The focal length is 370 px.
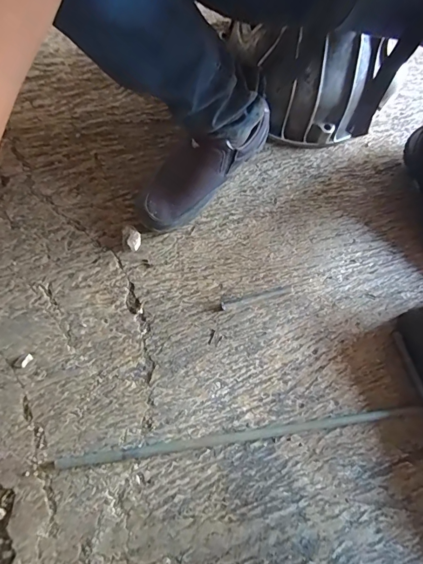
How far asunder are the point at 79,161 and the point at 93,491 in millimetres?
483

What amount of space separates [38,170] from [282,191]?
396 millimetres

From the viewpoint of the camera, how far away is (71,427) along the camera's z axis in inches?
18.91

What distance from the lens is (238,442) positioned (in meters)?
0.499

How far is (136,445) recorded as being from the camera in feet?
1.575

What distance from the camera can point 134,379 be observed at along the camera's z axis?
50.7 cm

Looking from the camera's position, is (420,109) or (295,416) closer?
(295,416)

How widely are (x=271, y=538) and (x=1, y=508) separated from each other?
0.337 metres

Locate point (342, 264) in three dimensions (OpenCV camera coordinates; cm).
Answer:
(21.2, -2.8, 59.9)

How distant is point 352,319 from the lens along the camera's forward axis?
0.569 metres

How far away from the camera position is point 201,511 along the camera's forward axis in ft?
1.544

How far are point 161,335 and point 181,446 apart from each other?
0.150 meters

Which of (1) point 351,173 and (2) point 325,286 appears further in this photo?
(1) point 351,173

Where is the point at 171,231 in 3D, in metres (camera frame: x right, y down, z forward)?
(-0.063, -0.078, 0.576)

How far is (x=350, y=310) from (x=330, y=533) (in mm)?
303

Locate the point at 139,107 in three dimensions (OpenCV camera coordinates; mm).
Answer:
(-125, -302, 640)

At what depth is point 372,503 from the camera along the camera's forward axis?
49.5cm

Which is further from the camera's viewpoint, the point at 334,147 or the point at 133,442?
the point at 334,147

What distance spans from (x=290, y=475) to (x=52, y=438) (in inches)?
12.38

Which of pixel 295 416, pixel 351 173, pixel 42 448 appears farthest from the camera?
pixel 351 173

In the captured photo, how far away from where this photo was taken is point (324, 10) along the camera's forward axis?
423mm

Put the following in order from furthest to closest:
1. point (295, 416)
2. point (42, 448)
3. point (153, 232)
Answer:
point (153, 232) → point (295, 416) → point (42, 448)

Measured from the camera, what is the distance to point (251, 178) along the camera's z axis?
2.059ft
